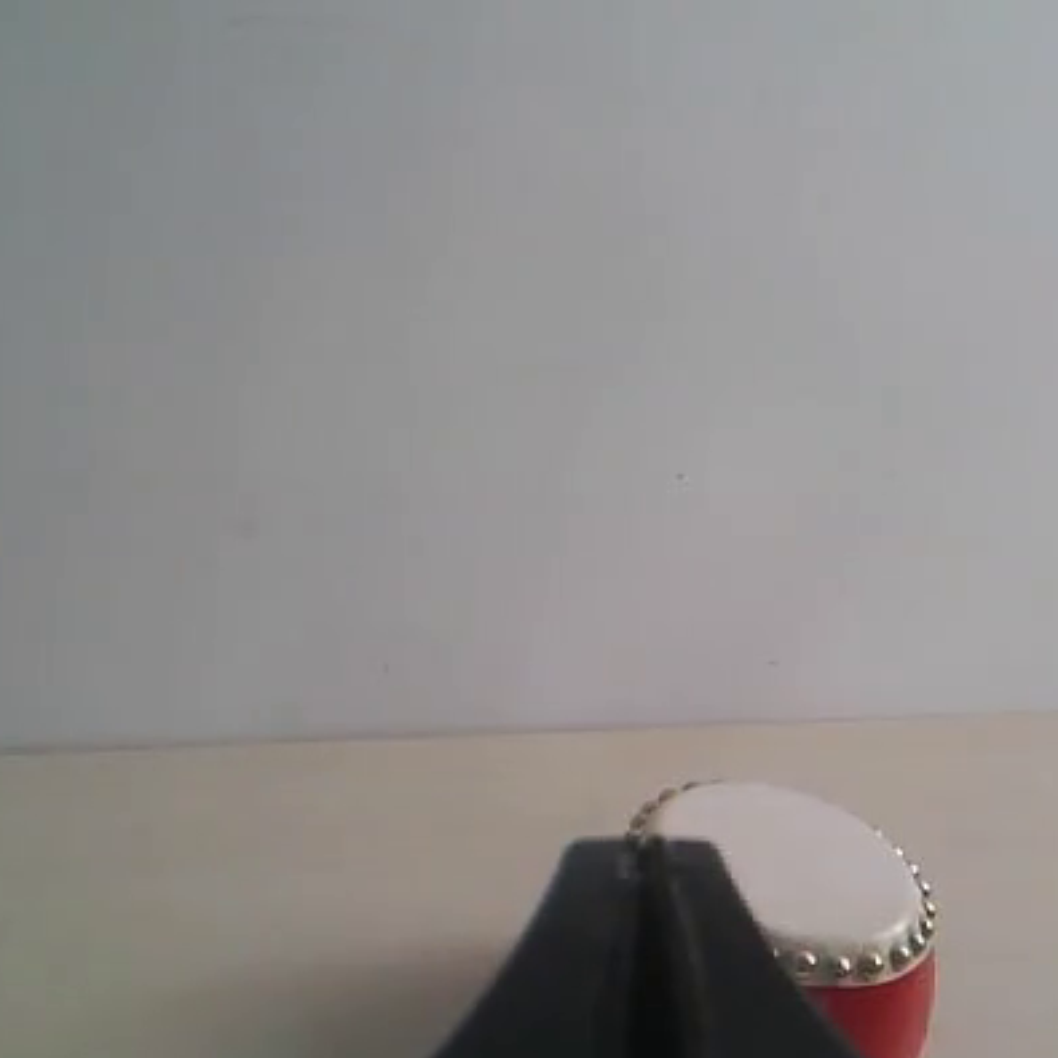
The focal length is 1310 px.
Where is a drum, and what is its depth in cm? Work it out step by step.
Location: (839, 898)
Opposite edges: (703, 783), (931, 1002)
Size in the image = √((931 − 703)² + (1002 − 783)²) = 316 px
Physical size ≈ 12.1 cm
Depth = focal length × physical size ÷ size in the image = 1310 × 12.1 ÷ 316 = 50.2 cm
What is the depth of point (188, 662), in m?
0.679
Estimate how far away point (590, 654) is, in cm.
77.2
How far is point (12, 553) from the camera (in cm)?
62.1
